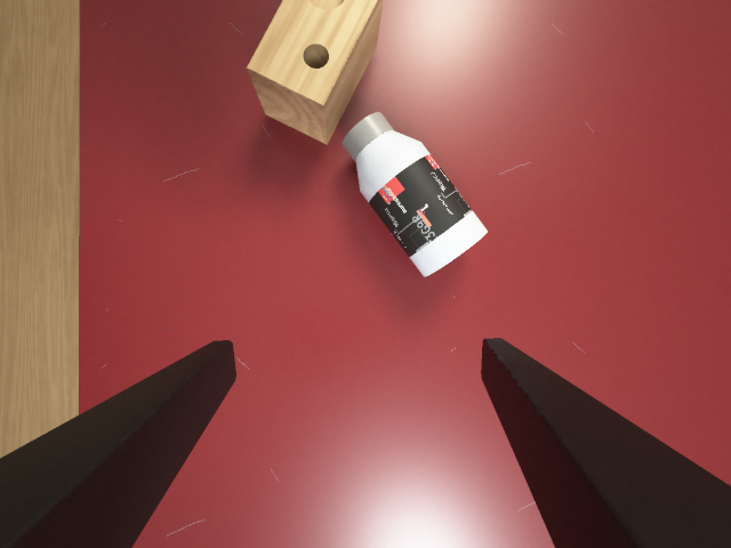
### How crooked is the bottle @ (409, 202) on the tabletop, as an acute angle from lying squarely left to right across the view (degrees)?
53

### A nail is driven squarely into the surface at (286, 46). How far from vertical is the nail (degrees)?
0

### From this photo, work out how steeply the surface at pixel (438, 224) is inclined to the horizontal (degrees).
11

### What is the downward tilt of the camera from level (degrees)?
85

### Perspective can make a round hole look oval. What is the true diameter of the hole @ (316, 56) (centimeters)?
1.4

